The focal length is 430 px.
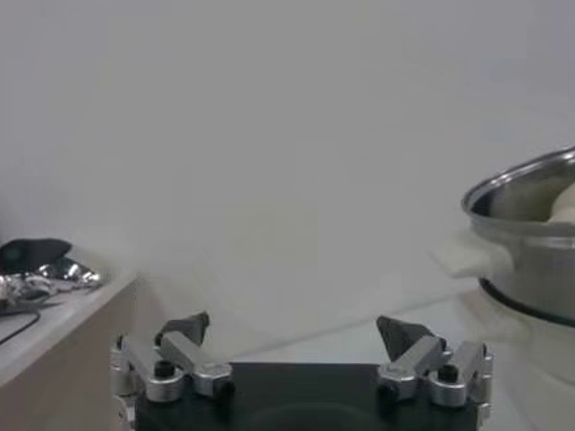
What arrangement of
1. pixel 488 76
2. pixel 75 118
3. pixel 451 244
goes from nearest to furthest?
1. pixel 451 244
2. pixel 488 76
3. pixel 75 118

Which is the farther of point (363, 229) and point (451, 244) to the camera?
point (363, 229)

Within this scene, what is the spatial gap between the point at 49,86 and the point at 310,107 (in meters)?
0.424

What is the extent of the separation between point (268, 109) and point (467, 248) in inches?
15.86

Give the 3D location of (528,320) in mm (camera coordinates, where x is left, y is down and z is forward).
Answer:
(-179, 78, 321)

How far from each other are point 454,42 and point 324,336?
490mm

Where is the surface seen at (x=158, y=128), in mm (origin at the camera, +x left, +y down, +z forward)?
(206, -138, 682)

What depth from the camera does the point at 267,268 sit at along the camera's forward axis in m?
0.714

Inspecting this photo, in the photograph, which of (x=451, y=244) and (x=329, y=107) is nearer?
(x=451, y=244)

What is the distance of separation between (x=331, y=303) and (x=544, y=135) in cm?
41.0

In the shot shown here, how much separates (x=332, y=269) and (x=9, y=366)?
0.456m

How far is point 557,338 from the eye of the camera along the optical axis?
1.009ft

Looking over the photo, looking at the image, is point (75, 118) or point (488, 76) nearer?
point (488, 76)

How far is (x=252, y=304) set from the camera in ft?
2.394

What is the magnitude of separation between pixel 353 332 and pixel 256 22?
502 millimetres

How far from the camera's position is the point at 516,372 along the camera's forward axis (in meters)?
0.385

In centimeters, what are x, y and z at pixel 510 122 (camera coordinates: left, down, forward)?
(-32.6, -13.7, 63.4)

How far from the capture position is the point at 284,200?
688 mm

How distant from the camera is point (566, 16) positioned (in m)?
0.599

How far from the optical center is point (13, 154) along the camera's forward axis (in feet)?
2.323

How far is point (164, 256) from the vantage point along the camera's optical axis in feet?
2.376

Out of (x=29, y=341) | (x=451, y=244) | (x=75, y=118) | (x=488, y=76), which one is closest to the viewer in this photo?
(x=451, y=244)

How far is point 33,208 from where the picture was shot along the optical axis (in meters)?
0.723
